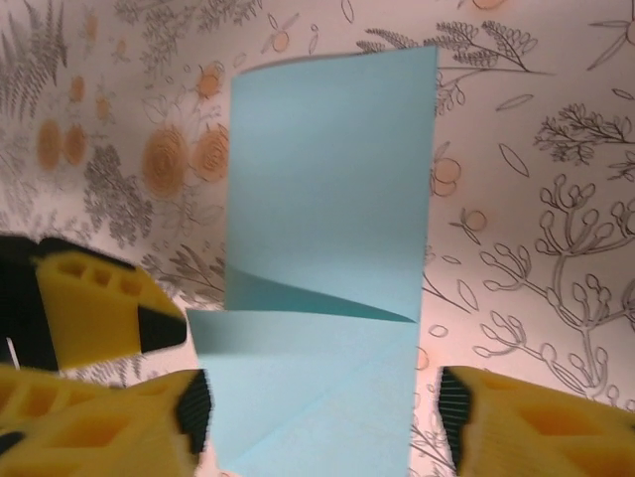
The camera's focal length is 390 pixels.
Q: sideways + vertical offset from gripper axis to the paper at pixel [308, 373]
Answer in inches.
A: Left by 0.2 in, down by 2.1 in.
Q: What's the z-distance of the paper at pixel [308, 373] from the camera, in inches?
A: About 6.7 in.
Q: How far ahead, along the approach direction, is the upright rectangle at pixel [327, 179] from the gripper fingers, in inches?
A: About 3.5 in.
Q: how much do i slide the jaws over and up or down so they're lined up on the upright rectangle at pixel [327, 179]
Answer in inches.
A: Right by 0.1 in, up by 1.0 in.
